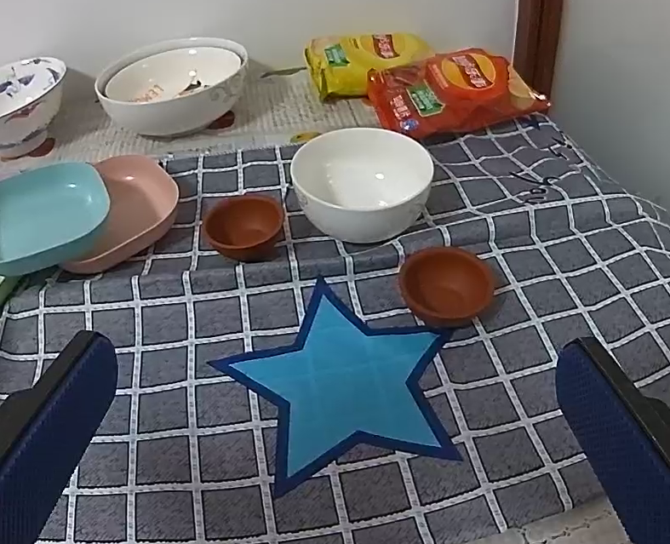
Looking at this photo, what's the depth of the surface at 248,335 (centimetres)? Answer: The depth is 39 centimetres.
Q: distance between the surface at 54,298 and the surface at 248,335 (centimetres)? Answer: Around 17 centimetres, point to point.
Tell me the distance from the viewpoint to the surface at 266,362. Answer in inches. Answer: Its depth is about 15 inches.
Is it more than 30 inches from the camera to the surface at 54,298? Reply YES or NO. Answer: NO
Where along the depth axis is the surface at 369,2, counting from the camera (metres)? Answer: That's 0.68 metres.
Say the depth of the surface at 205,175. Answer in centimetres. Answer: Depth: 53 centimetres.
